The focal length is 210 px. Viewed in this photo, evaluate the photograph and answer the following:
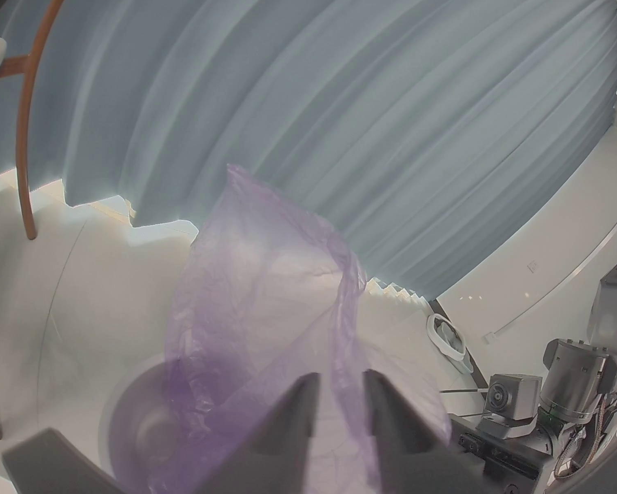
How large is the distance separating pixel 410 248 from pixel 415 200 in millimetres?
276

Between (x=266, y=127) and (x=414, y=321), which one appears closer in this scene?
(x=266, y=127)

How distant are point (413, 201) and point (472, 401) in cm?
134.3

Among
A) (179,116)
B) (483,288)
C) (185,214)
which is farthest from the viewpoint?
(483,288)

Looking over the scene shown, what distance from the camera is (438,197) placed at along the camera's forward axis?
75.5 centimetres

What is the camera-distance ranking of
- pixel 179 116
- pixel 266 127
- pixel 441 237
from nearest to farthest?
pixel 179 116
pixel 266 127
pixel 441 237

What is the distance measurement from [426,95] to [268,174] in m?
0.488

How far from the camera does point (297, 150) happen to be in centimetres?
55.1

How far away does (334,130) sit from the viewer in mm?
518

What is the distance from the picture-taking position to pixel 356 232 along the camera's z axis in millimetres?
808

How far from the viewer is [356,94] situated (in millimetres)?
468

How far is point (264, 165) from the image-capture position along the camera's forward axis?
0.525 meters

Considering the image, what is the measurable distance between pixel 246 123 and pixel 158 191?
0.882 feet

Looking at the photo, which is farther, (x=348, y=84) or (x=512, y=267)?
(x=512, y=267)

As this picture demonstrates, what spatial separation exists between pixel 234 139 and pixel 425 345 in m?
1.385

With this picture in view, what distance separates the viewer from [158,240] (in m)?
0.561

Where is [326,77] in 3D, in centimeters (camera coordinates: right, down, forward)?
(2.7, -35.2, 37.3)

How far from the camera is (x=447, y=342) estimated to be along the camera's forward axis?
3.744ft

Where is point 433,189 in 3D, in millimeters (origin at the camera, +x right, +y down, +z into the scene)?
(467, -229, 707)

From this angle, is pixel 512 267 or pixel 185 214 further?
pixel 512 267

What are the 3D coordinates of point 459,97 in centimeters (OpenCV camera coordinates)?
(43.5, -46.9, 46.8)

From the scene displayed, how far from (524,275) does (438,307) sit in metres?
0.780

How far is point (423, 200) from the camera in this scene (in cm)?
73.3
